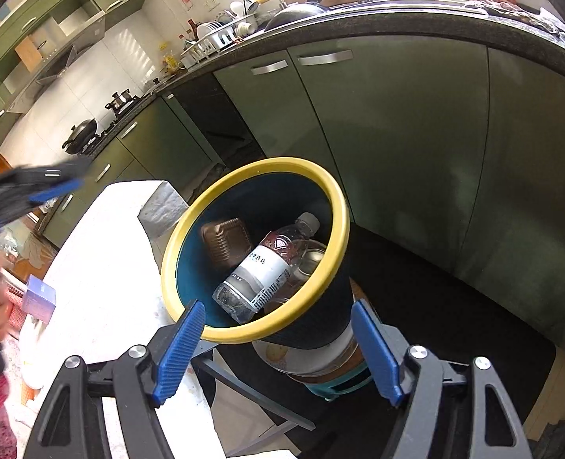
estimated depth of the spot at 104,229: 0.35m
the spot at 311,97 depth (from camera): 0.52m
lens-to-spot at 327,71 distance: 0.41m
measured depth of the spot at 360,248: 0.90m
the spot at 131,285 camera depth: 0.25m
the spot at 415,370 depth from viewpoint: 0.06m
